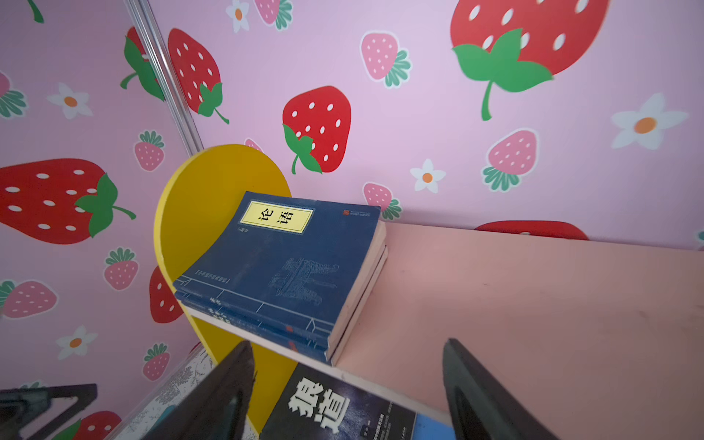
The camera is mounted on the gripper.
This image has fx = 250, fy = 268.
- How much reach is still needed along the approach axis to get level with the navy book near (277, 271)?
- 4.7 inches
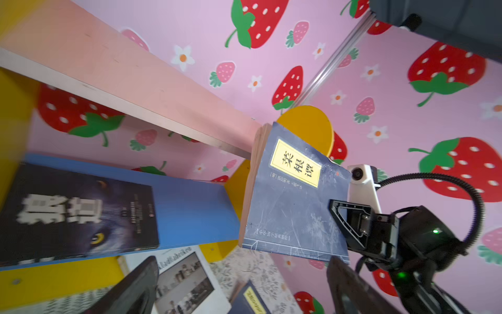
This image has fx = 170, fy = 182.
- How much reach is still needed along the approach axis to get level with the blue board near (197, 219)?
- 11.8 inches
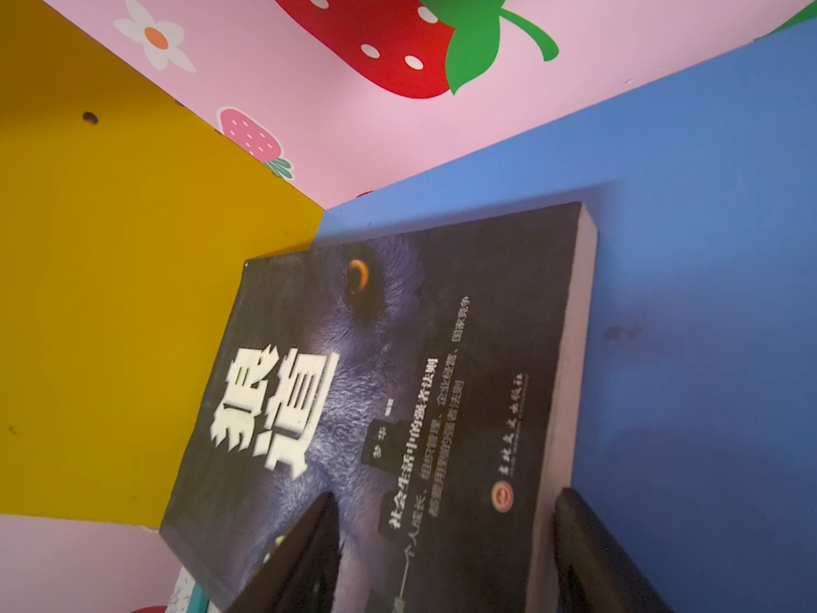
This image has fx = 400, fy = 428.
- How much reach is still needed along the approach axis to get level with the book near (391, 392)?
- 1.8 inches
